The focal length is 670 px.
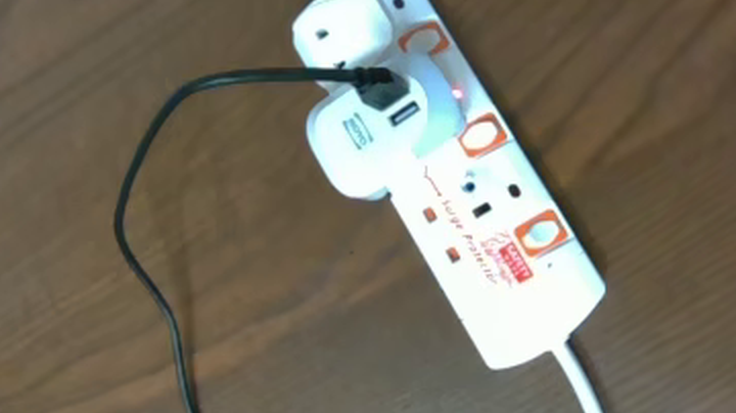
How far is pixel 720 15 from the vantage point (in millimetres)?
319

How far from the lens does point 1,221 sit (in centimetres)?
42.6

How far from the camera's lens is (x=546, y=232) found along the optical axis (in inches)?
12.19

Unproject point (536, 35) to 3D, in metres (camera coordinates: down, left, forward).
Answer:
(-0.084, -0.083, 0.341)

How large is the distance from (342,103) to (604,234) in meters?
0.141

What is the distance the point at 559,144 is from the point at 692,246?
0.256 ft

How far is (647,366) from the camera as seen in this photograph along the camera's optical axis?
315 mm

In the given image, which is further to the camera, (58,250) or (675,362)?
(58,250)

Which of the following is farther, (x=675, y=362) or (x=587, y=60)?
(x=587, y=60)

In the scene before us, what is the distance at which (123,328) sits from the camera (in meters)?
0.395

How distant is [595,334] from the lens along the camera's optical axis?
0.322m

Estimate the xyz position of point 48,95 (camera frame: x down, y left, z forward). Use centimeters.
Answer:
(-7.1, 20.5, 42.2)

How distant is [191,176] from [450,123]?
0.553 feet

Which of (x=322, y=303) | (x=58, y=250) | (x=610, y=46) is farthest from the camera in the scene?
(x=58, y=250)

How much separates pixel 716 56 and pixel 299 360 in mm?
255

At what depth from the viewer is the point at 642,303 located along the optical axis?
318mm

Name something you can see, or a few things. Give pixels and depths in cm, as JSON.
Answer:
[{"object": "socket", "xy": [497, 234], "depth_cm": 31.3}, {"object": "charger", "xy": [358, 146], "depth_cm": 30.0}]

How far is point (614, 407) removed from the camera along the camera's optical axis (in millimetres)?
317
